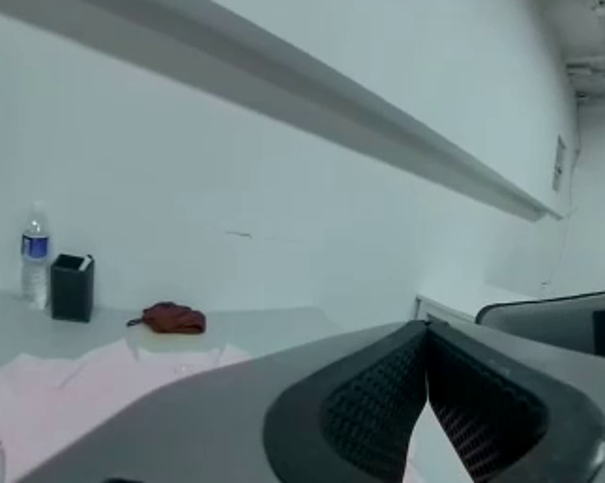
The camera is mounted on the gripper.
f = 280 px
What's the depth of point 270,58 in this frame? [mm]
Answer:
707 mm
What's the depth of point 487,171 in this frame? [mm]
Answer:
1216 mm
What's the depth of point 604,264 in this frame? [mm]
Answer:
1833 mm
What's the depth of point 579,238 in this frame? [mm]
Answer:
2087 mm
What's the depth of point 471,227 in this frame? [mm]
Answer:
1424 mm
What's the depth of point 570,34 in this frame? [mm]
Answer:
1267 mm
